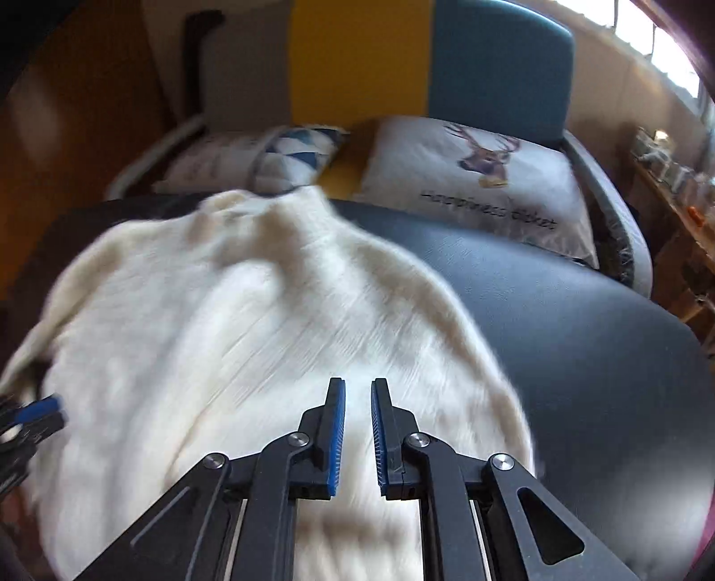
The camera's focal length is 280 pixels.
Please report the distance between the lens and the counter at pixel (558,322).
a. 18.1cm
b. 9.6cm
a. 18.1cm
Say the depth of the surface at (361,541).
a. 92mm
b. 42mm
a. 92mm
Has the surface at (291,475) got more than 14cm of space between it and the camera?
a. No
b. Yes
a. No
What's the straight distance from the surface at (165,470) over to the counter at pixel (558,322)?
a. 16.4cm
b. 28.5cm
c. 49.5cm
b. 28.5cm
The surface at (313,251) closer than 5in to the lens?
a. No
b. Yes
a. No
